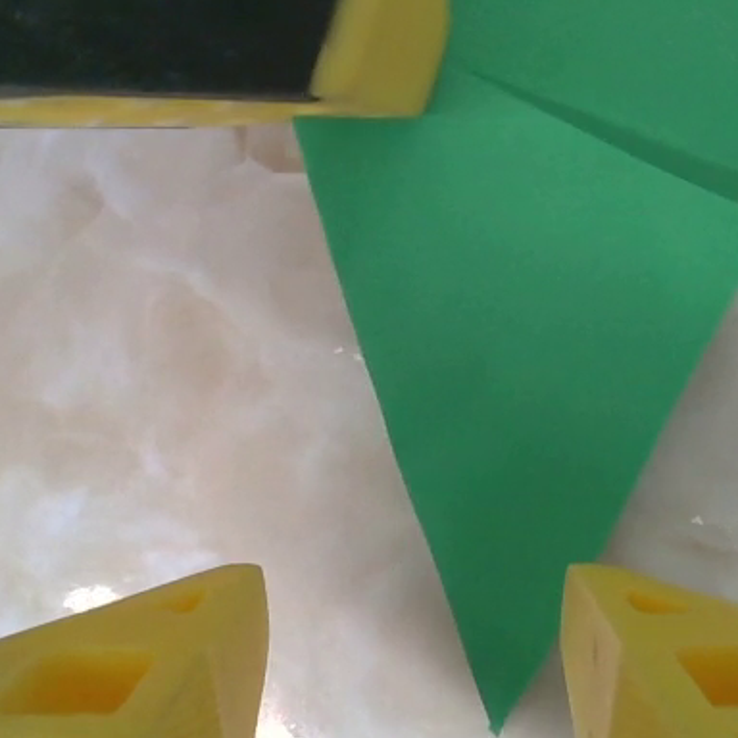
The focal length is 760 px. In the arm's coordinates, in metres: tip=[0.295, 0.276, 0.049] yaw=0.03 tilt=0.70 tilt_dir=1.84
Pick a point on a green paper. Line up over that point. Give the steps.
Green paper: pixel (541, 283)
Spot straight below the gripper: (461, 566)
Offset right in the image ~ 0.015 m
Offset up in the image ~ 0.050 m
Image right, in the arm's axes = (cos(yaw), sin(yaw)) = (cos(0.03), sin(0.03)) = (1.000, 0.030)
Image up, in the arm's axes = (-sin(yaw), cos(yaw)) = (-0.030, 1.000)
Move = offset right * image right + offset up * image up = 0.015 * (1.000, 0.030) + 0.050 * (-0.030, 1.000) = (0.013, 0.050) m
Target = tip + move = (0.295, 0.276) + (0.013, 0.050) = (0.308, 0.326) m
Distance to move = sqrt(0.013**2 + 0.050**2) = 0.052 m
Lined up already (within 0.02 m)? 0.052 >= 0.02, so no
